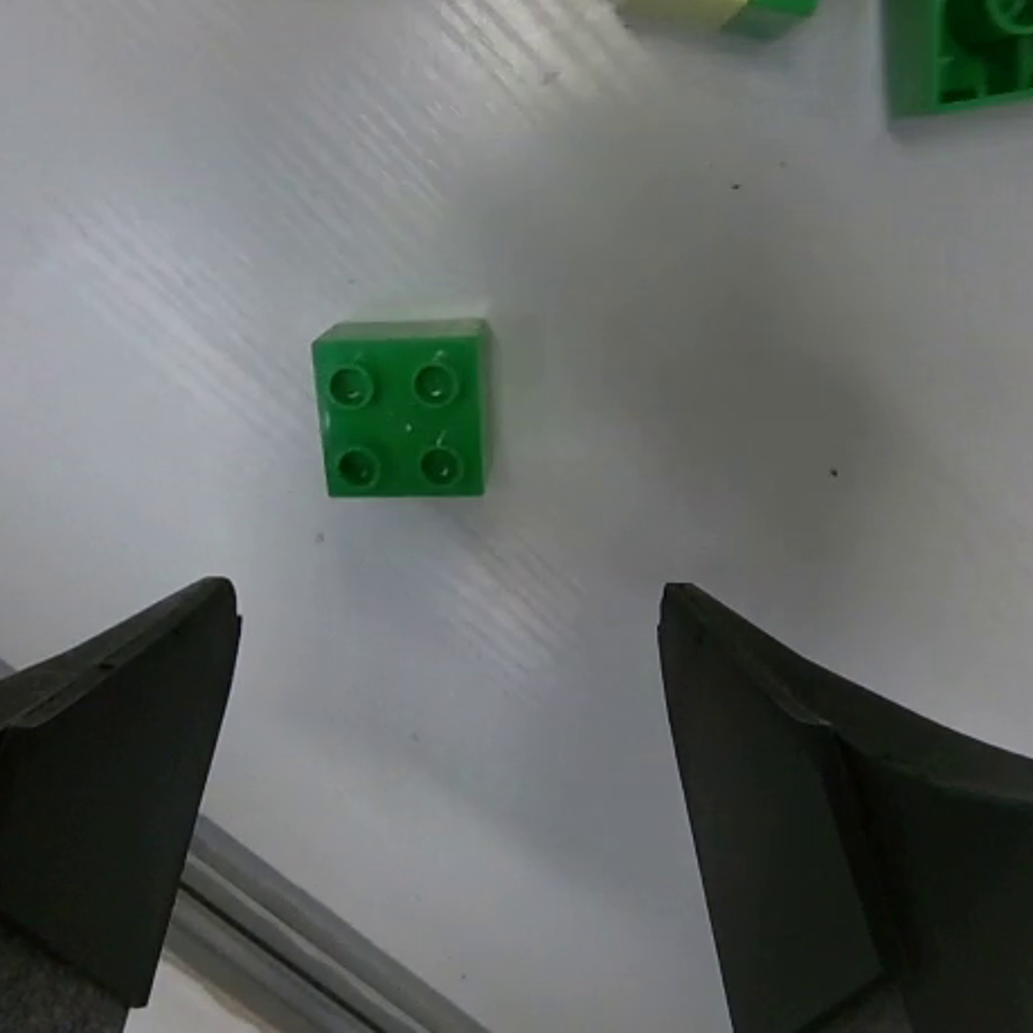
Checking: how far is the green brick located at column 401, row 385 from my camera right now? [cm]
Close to 16.9 cm.

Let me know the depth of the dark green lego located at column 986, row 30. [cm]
Maybe 13.8 cm.

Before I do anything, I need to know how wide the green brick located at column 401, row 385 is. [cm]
About 3.2 cm, judging by the image.

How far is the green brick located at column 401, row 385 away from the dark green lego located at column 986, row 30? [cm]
Just about 11.3 cm.

